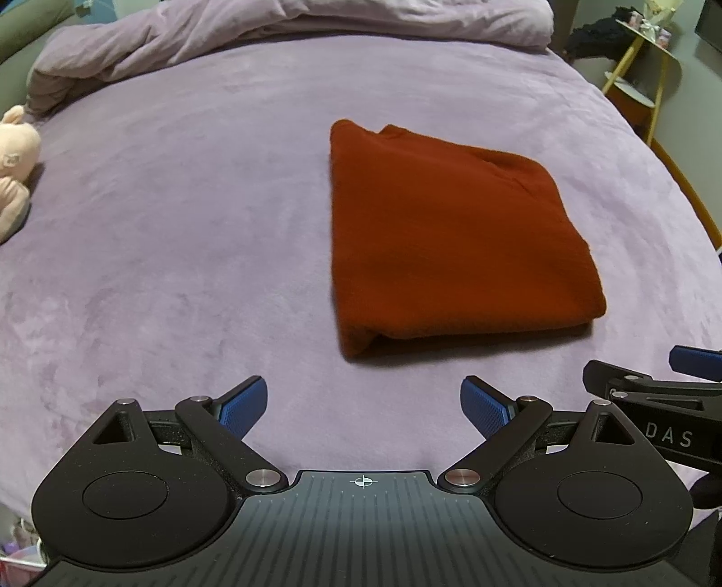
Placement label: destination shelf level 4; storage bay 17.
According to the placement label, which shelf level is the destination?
The destination is shelf level 4.

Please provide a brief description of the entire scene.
A dark gripper with two open fingers bearing blue pads is positioned over a bed with a soft, pale purple covering. A folded rust-coloured cloth lies in front of it, with a pale plush toy at the left edge and a bunched-up cover at the far end. A small stand with yellow legs is visible in the upper right corner.

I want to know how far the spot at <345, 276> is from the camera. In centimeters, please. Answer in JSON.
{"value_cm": 24.0}

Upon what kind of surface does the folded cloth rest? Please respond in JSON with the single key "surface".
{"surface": "bed"}

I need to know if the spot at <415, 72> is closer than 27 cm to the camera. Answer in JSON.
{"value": false}

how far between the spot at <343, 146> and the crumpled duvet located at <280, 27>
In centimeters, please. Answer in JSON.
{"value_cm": 61.6}

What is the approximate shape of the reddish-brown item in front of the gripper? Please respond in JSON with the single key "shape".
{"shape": "roughly rectangular"}

